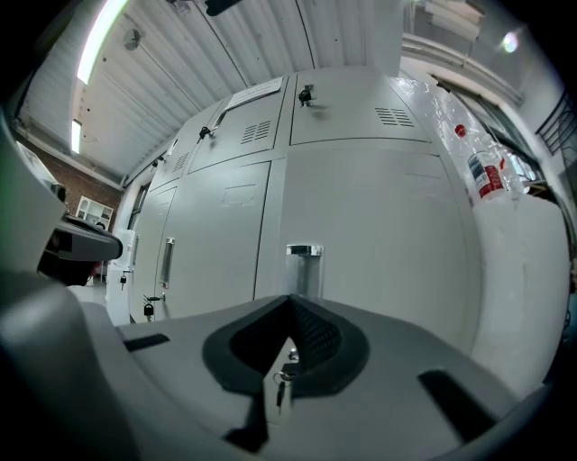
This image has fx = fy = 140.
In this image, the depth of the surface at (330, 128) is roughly 8.1 in.
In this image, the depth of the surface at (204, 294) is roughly 7.3 in.
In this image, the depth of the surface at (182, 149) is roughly 14.7 in.
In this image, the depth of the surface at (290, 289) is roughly 6.1 in.
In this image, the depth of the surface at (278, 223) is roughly 7.2 in.
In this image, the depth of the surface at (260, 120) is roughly 10.7 in.
